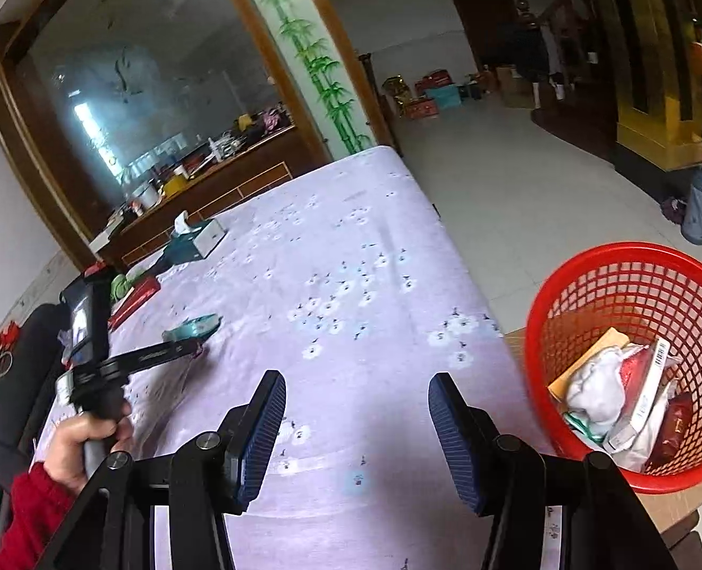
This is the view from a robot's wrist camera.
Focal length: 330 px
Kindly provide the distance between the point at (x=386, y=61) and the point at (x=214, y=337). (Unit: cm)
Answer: Around 455.4 cm.
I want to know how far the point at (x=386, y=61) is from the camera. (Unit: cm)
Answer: That's 365.3 cm.
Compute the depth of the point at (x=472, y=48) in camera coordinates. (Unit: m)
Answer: Close to 3.424 m.
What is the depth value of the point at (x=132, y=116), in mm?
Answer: The depth is 1078 mm.
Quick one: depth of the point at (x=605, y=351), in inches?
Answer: Roughly 7.6 in from the viewpoint.
